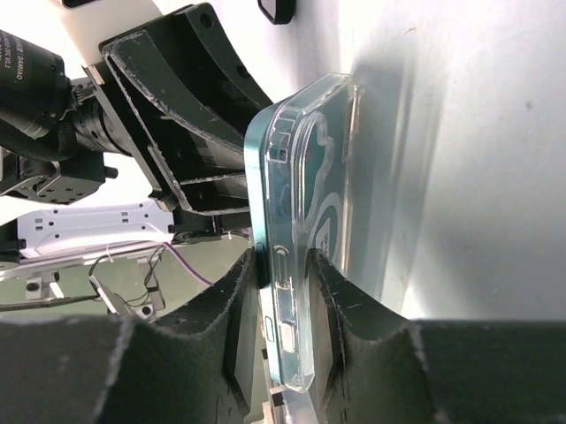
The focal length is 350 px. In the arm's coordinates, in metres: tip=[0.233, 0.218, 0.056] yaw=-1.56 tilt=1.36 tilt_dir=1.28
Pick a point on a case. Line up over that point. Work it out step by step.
Case: pixel (305, 220)
Where the gripper would land: (380, 238)
Gap right in the picture ≈ 0.006 m (as if seen from straight overhead; perspective puts the point's pixel left of the landing spot)
Gap up in the picture ≈ 0.020 m
Picture right, in the arm's axes = (cos(yaw), sin(yaw)) = (cos(-1.56), sin(-1.56)) = (0.011, -1.000)
Picture up, in the arm's axes = (-sin(yaw), cos(yaw)) = (1.000, 0.011)
Move = gap right × picture right + gap up × picture up = 0.006 × (0.011, -1.000) + 0.020 × (1.000, 0.011) = (0.020, -0.006) m
New position = tip + move = (0.233, 0.218) + (0.020, -0.006) = (0.253, 0.212) m
Distance to move = √(0.020² + (-0.006)²) = 0.021 m
Lined up before the move (within 0.02 m)? 0.021 ≥ 0.02, so no
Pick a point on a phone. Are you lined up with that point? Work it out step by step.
Phone: pixel (259, 177)
Where the gripper would land: (380, 238)
Gap right in the picture ≈ 0.000 m
Gap up in the picture ≈ 0.038 m
Picture right, in the arm's axes = (cos(yaw), sin(yaw)) = (cos(-1.56), sin(-1.56)) = (0.011, -1.000)
Picture up, in the arm's axes = (-sin(yaw), cos(yaw)) = (1.000, 0.011)
Move = gap right × picture right + gap up × picture up = 0.000 × (0.011, -1.000) + 0.038 × (1.000, 0.011) = (0.038, 0.000) m
New position = tip + move = (0.233, 0.218) + (0.038, 0.000) = (0.271, 0.218) m
Distance to move = √(0.038² + 0.000²) = 0.038 m
Lined up (within 0.02 m)? 0.038 ≥ 0.02, so no
